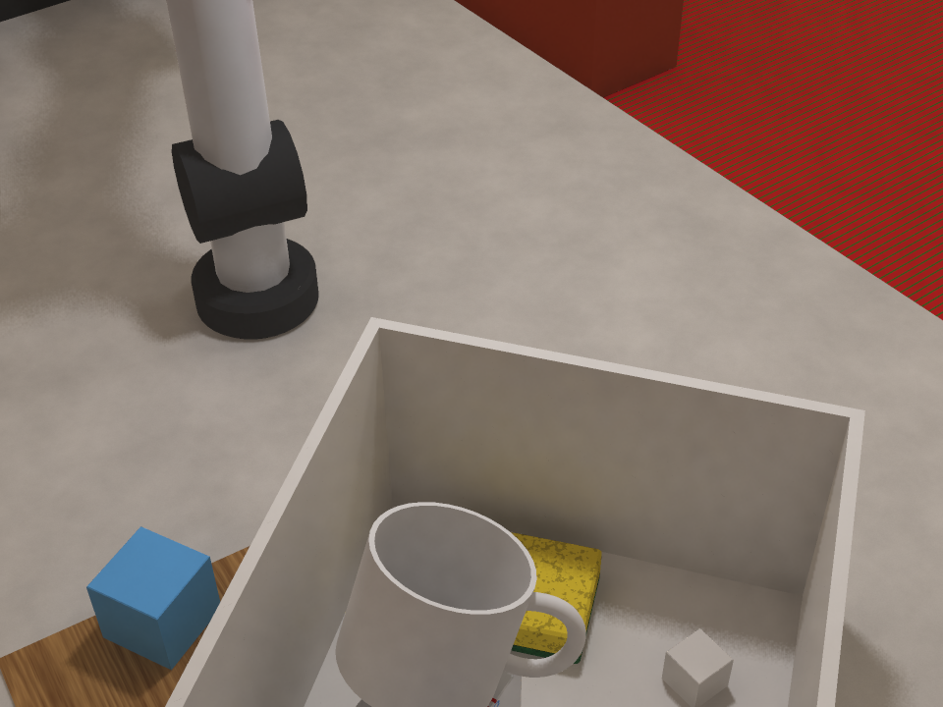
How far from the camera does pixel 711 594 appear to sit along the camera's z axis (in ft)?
2.83

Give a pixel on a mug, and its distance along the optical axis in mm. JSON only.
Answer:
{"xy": [433, 638], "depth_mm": 654}

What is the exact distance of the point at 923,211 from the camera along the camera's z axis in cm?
233.7

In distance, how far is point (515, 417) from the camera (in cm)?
82.8

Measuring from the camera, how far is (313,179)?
122.2cm

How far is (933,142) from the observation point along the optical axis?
2.50m

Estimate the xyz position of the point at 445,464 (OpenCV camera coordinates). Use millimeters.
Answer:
(-17, 74, 877)

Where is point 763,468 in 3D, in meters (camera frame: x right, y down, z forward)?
(0.177, 0.070, 0.795)

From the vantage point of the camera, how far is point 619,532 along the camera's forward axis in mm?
872

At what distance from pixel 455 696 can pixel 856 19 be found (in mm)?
2500

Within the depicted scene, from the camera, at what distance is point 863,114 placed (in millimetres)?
2572

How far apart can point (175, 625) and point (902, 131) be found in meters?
2.08

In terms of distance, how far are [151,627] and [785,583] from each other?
405mm

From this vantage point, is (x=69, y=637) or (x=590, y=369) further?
(x=69, y=637)

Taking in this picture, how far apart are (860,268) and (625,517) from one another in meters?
0.39

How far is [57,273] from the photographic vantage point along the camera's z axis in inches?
44.23

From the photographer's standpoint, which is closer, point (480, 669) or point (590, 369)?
point (480, 669)

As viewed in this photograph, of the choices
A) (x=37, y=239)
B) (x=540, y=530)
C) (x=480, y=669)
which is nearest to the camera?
(x=480, y=669)
